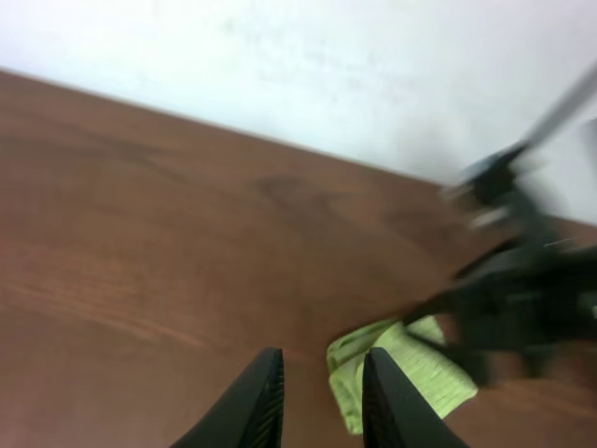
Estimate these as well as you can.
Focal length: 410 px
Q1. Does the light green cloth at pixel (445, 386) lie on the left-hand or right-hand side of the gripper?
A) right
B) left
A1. A

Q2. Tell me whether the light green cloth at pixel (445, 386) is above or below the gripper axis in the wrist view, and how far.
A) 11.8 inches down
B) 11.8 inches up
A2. A

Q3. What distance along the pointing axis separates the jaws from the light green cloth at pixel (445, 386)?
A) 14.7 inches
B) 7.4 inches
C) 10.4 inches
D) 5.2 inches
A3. C

